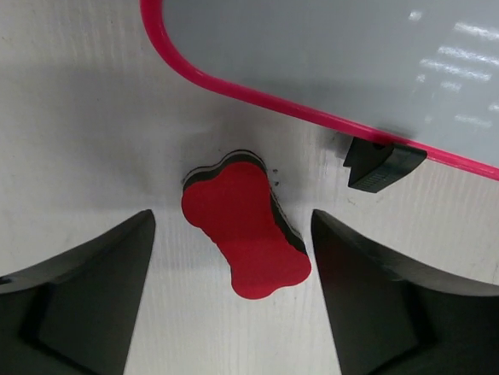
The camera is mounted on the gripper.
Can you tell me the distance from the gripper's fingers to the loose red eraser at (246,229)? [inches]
approx 0.3 in
